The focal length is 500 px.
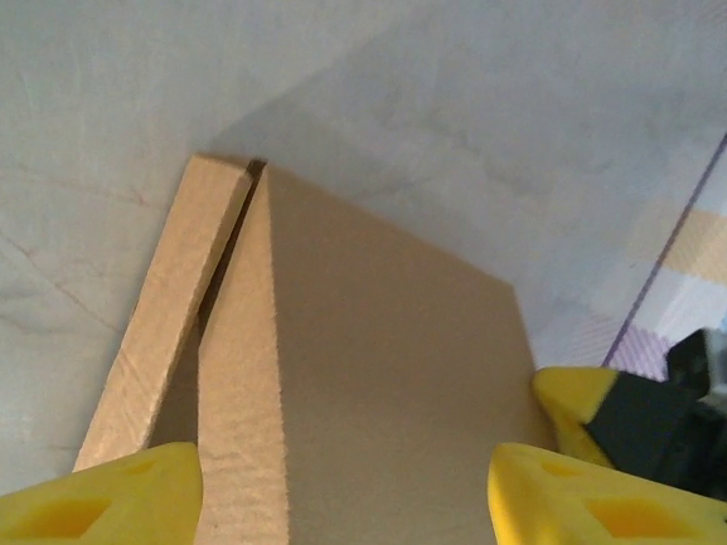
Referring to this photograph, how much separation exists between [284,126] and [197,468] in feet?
0.482

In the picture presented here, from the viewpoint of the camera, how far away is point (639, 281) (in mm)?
585

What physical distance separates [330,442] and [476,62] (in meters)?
0.216

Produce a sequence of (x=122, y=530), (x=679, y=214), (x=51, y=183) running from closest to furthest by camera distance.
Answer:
(x=122, y=530) < (x=51, y=183) < (x=679, y=214)

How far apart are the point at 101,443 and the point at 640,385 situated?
236mm

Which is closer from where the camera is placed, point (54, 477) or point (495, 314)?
point (54, 477)

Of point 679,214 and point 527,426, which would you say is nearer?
point 527,426

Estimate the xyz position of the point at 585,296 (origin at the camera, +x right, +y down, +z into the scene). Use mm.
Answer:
(215, 23, 487)

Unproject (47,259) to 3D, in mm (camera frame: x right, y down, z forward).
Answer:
(-104, -4, 157)

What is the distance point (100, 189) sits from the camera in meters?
0.161

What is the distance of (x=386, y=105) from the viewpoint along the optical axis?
0.767 ft

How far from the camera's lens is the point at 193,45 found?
16.7cm

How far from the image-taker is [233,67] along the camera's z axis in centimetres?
17.8

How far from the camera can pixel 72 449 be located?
18.4 centimetres

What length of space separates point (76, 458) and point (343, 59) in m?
0.195

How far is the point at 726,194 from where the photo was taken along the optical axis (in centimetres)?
66.0

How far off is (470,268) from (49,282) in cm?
18.8

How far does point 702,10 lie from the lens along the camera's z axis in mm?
440

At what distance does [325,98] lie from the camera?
0.210 m

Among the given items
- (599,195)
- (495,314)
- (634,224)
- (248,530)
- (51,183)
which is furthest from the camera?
(634,224)

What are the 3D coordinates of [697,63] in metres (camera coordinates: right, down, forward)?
(0.311, -0.195, 0.475)

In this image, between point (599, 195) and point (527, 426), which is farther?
point (599, 195)

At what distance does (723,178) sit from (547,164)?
1.548 ft
